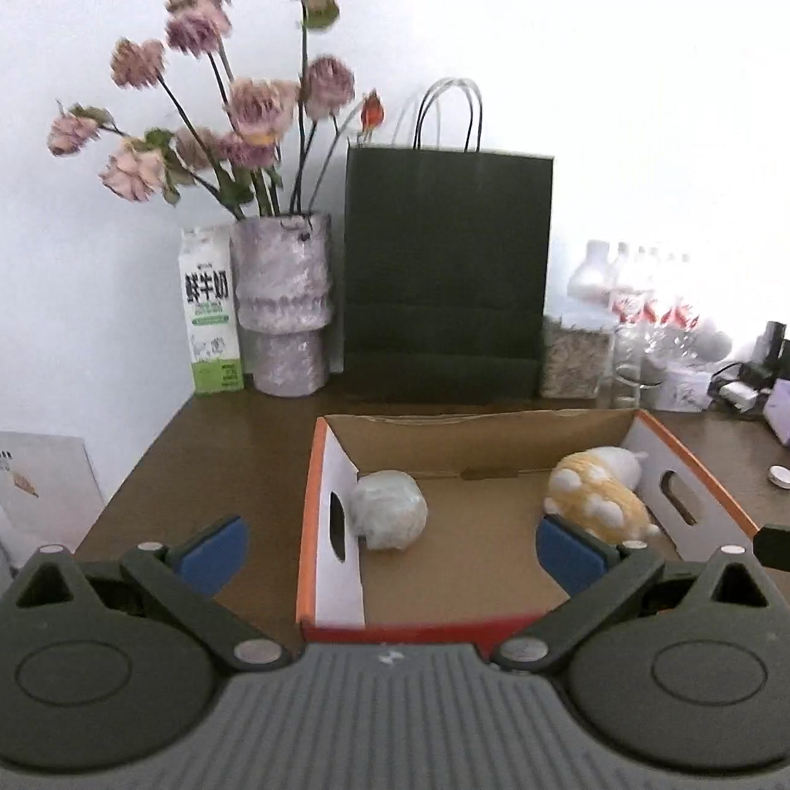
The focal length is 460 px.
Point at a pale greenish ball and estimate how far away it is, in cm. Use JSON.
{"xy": [387, 510], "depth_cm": 32.7}
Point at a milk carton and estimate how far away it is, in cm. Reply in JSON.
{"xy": [211, 310], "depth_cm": 56.5}
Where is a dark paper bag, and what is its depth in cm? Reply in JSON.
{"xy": [444, 272], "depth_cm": 53.1}
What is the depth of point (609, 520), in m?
0.312
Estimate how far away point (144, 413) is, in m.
0.746
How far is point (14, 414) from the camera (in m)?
0.751
